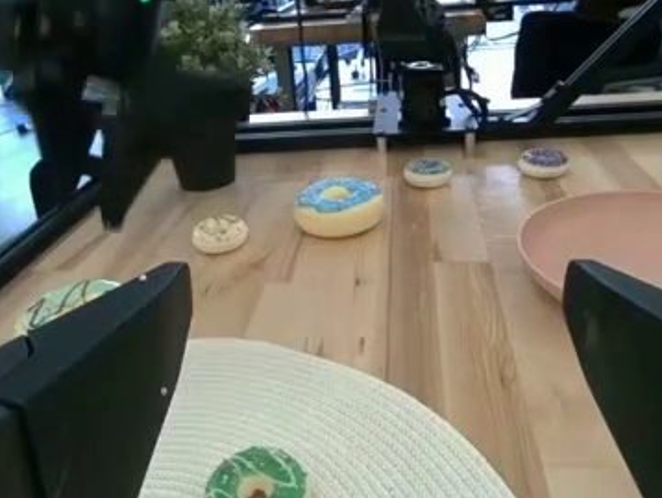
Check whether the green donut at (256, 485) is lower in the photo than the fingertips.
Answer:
yes
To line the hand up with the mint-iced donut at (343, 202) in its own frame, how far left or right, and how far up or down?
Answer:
right by 0.1 inches, down by 5.5 inches
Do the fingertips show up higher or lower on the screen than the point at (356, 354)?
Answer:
higher
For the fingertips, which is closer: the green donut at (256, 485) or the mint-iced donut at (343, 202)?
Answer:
the green donut
